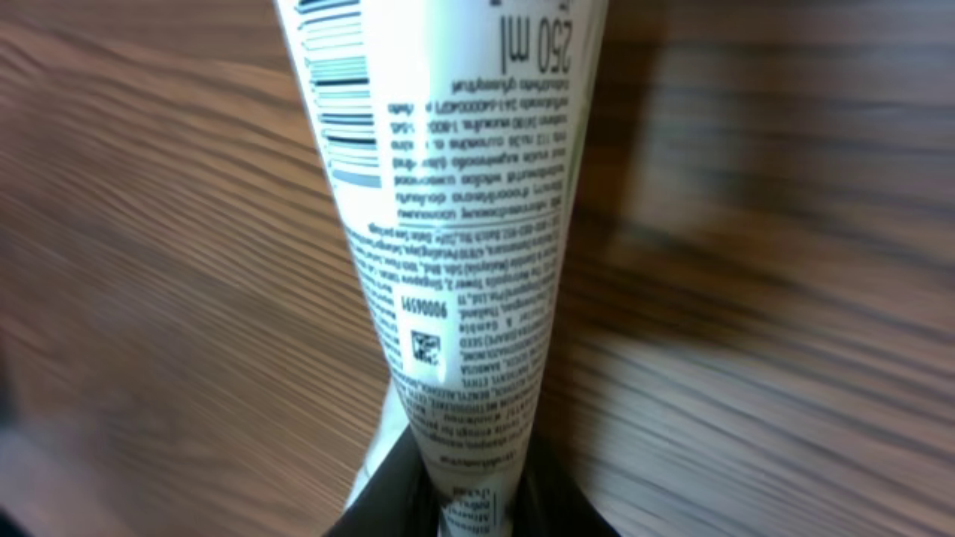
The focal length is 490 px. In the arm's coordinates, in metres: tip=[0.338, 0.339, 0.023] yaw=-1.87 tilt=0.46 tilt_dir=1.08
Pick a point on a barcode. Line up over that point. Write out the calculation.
Barcode: pixel (330, 27)
Going straight down, the gripper lands at: (529, 365)
Offset right in the picture ≈ -0.013 m
Offset up in the picture ≈ 0.072 m
Picture right, in the arm's axes = (cos(yaw), sin(yaw)) = (cos(-1.87), sin(-1.87)) = (-0.295, -0.956)
Picture up, in the arm's axes = (-sin(yaw), cos(yaw)) = (0.956, -0.295)
Move = offset right · picture right + offset up · picture up = -0.013 · (-0.295, -0.956) + 0.072 · (0.956, -0.295) = (0.073, -0.009) m
New position = tip + move = (0.338, 0.339) + (0.073, -0.009) = (0.411, 0.330) m
Distance to move = √(0.073² + (-0.009)²) = 0.074 m
Lined up before moving (within 0.02 m)? 0.074 ≥ 0.02, so no
